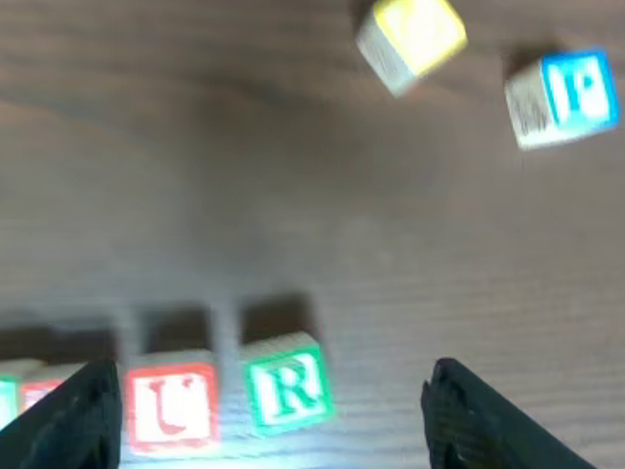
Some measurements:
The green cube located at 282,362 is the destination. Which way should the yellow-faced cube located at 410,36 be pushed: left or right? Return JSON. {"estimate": "left"}
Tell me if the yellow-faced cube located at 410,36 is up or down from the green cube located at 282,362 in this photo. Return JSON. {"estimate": "up"}
